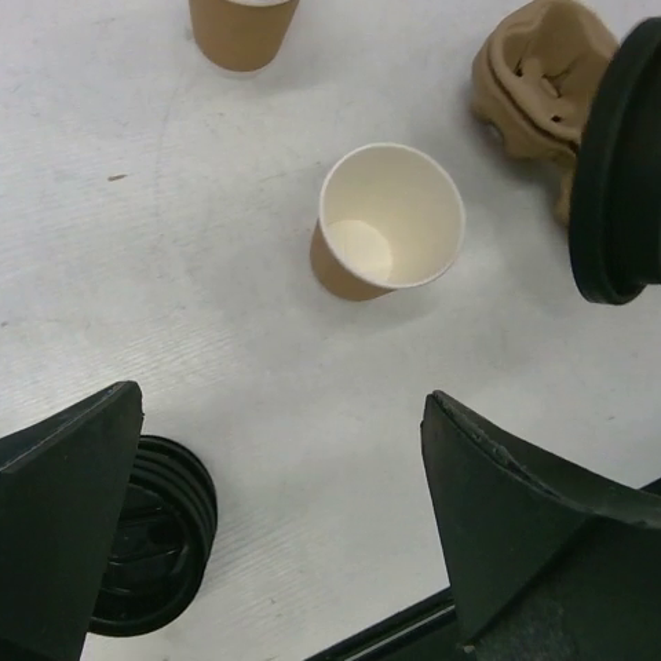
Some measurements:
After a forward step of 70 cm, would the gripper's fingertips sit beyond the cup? yes
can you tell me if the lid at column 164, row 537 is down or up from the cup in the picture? down
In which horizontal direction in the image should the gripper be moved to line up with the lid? left
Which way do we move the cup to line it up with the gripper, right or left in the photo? right
